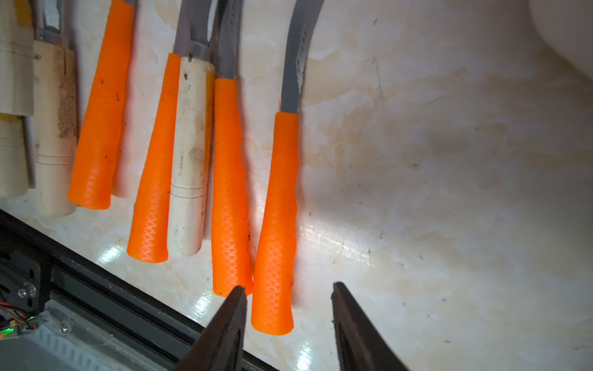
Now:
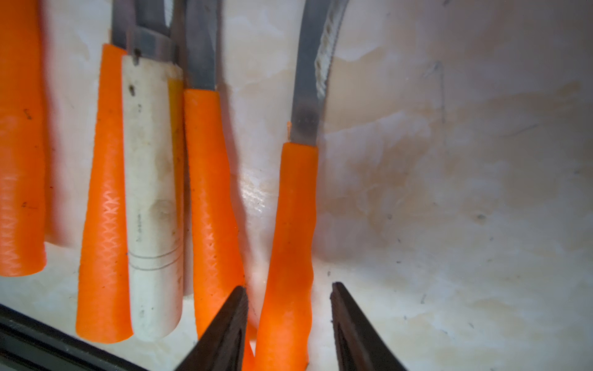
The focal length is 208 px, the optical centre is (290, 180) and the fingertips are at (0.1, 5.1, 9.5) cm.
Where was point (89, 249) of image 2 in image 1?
[144, 186]
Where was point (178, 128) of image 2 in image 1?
[210, 102]
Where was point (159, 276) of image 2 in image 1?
[190, 203]
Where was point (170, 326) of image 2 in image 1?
[194, 246]
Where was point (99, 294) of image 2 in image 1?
[147, 220]
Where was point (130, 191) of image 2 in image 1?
[177, 140]
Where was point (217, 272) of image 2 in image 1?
[229, 203]
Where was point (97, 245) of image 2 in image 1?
[150, 184]
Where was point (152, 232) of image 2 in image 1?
[188, 170]
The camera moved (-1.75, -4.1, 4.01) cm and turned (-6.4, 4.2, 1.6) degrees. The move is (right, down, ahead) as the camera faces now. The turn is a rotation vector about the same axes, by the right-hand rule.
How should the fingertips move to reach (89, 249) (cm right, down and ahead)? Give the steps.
Same point in image 1: (144, 186)
Lens distortion: small
With the camera's turn undone = (144, 186) rotated by (6.4, -4.2, -1.6) degrees = (120, 167)
Disparity in y = 167 - 249 = -82 px
Pixels from centre = 167 - 180 = -13 px
Depth = (focal length * move down - pixels from centre * move ahead) / disparity = (208 * (-4.1) - (-13) * 4.01) / (-82) = (-852.8 - (-52.13)) / (-82) = -800.67 / (-82) = 9.8 cm
Right of the camera ≈ -9.4 cm
Down from the camera ≈ 3.0 cm
From the fingertips = (right, down, depth) - fingertips = (-9.4, 3.0, 9.8) - (0.1, 5.1, 9.5) = (-9.5, -2.1, 0.3) cm
Is that point where the fingertips would close? no
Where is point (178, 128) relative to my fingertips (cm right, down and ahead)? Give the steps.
Same point in image 1: (210, 102)
Lens distortion: small, but non-square pixels can throw off triangulation
Depth by eye ≈ 9.0 cm
Right of the camera ≈ -4.8 cm
Down from the camera ≈ -2.1 cm
From the fingertips = (right, down, depth) - fingertips = (-4.8, -2.1, 9.0) - (0.1, 5.1, 9.5) = (-4.9, -7.2, -0.5) cm
Is that point where the fingertips would close? no
